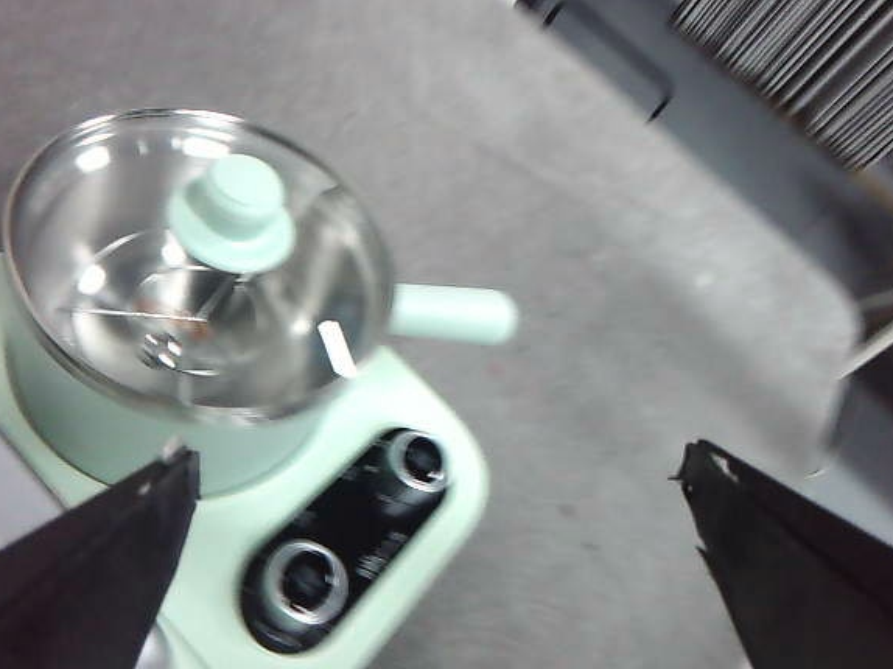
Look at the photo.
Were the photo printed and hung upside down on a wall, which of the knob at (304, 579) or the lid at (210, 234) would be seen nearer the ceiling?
The knob
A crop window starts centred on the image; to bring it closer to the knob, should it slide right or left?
Left
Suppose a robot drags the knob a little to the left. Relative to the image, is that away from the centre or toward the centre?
Away from the centre
